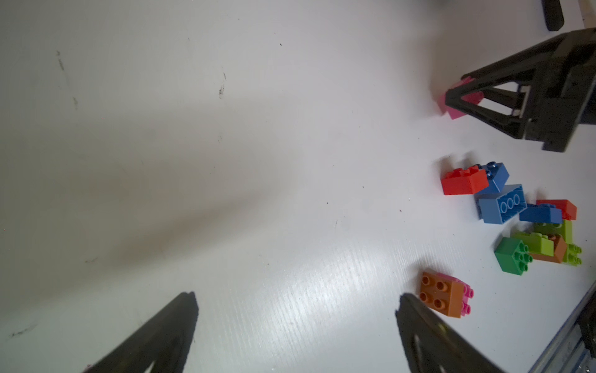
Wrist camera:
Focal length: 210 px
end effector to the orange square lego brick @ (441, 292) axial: 8.4 centimeters
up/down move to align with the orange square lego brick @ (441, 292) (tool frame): 10.2 centimeters down
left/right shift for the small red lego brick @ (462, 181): 18.6 centimeters right
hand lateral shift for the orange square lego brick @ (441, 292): 15.1 centimeters right
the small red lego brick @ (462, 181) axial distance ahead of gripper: 14.8 centimeters
